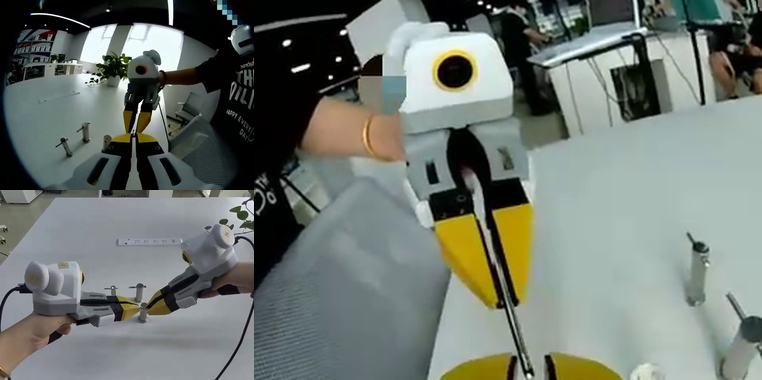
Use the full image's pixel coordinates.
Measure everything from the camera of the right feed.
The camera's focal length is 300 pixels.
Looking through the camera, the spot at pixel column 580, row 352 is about 0.21 metres away.
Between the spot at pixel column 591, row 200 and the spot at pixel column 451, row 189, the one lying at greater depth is the spot at pixel column 591, row 200.
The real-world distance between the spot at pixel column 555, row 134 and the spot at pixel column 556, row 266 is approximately 2.66 metres.
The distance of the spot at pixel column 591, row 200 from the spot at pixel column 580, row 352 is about 0.22 metres.
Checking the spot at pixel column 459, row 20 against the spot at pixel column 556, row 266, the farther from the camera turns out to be the spot at pixel column 459, row 20.
